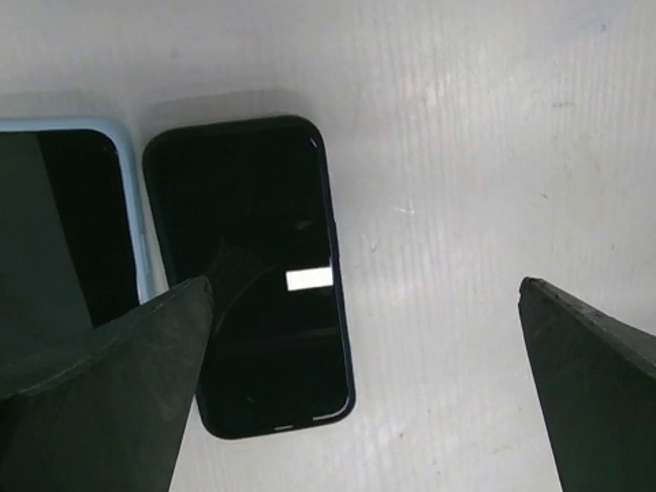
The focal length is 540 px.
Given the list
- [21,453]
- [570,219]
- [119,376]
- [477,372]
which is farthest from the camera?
[477,372]

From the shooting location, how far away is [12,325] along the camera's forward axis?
0.24 meters

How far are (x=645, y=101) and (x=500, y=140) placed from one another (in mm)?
72

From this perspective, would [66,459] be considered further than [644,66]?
No

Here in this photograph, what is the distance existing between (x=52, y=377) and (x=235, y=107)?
15.8 cm

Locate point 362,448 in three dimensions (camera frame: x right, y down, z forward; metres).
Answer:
(0.019, 0.107, 0.286)

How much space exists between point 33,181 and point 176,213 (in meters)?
0.06

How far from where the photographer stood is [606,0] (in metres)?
0.22

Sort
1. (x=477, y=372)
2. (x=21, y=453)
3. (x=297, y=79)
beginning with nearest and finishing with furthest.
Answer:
1. (x=21, y=453)
2. (x=297, y=79)
3. (x=477, y=372)

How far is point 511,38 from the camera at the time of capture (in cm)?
22.1

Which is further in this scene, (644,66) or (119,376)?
(644,66)

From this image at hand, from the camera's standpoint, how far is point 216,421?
265 millimetres

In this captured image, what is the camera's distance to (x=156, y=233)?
231 mm

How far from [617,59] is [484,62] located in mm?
62

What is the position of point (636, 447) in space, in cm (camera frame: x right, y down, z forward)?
(4.9, 3.2, 8.2)

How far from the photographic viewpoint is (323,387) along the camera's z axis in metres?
0.26

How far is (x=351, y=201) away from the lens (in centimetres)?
24.0

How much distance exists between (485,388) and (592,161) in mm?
128

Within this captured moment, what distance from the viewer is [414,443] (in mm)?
288

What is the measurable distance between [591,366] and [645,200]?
191 millimetres

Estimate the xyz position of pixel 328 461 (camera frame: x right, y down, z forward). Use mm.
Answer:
(1, 113, 287)

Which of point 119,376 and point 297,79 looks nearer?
point 119,376

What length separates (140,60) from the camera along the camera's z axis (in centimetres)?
21.4
